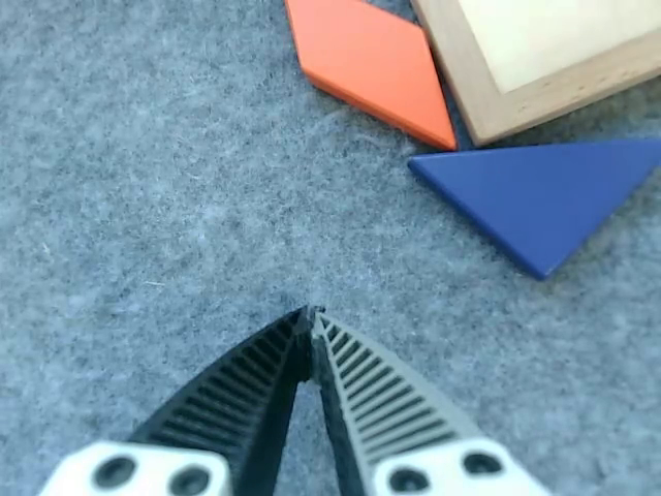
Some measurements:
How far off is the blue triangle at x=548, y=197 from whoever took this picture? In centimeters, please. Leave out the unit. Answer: 12.0
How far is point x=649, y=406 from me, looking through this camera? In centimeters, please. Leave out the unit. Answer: 12.0
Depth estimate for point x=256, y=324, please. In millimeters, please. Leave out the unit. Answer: 140
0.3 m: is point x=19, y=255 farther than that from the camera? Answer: nope
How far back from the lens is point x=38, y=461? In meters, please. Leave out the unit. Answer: 0.148
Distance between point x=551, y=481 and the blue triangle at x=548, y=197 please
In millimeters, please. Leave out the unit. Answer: 74
